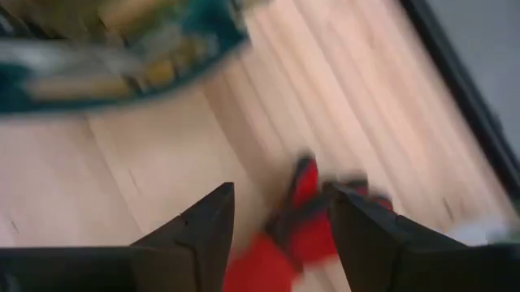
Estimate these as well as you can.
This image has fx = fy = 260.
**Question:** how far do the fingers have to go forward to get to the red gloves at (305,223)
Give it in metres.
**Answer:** 0.085 metres forward.

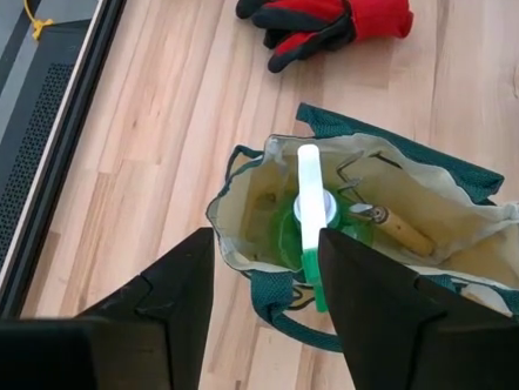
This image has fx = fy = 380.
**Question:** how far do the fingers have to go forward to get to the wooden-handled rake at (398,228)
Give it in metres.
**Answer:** 0.131 metres forward.

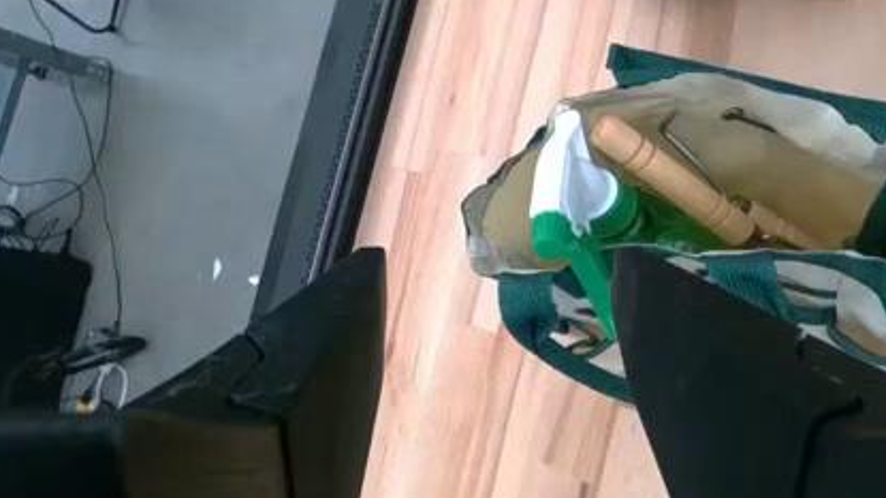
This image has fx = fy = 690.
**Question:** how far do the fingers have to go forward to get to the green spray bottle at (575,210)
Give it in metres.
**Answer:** 0.163 metres forward.

